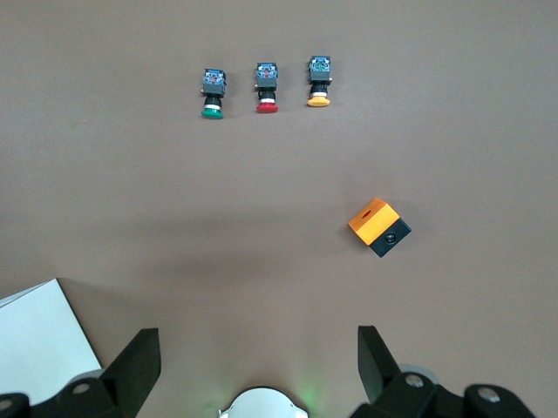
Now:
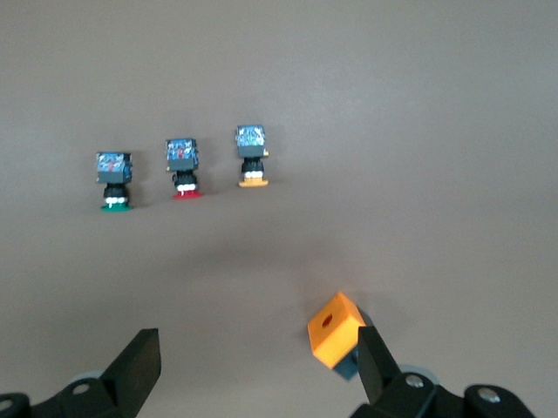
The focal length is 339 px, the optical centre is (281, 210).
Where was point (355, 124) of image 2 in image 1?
[399, 64]
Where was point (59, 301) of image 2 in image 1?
[157, 189]
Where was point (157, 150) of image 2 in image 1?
[247, 73]
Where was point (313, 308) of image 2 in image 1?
[354, 210]
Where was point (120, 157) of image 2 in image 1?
[221, 74]
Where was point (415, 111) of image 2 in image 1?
[447, 56]
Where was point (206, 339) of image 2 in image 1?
[267, 229]
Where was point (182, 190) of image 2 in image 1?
[264, 103]
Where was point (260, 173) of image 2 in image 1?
[324, 94]
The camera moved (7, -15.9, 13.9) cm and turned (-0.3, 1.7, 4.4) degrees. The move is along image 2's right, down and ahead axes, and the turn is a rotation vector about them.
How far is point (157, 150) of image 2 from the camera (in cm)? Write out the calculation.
Match in image 1: (247, 73)
Lens distortion: small
Corrected for the turn = (247, 73) rotated by (0.3, -1.7, -4.4) degrees = (226, 74)
Disparity in y = 74 - 150 = -76 px
Pixels from centre = 74 - 210 = -136 px
Depth = (focal length * move down - pixels from centre * move ahead) / disparity = (339 * (-15.9) - (-136) * 13.9) / (-76) = (-5390.1 - (-1890.4)) / (-76) = -3499.7 / (-76) = 46.0 cm
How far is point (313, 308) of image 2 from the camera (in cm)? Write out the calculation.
Match in image 1: (354, 210)
Lens distortion: small
Corrected for the turn = (354, 210) rotated by (0.3, -1.7, -4.4) degrees = (343, 203)
Disparity in y = 203 - 308 = -105 px
Pixels from centre = 203 - 210 = -7 px
Depth = (focal length * move down - pixels from centre * move ahead) / disparity = (339 * (-15.9) - (-7) * 13.9) / (-105) = (-5390.1 - (-97.3)) / (-105) = -5292.8 / (-105) = 50.4 cm
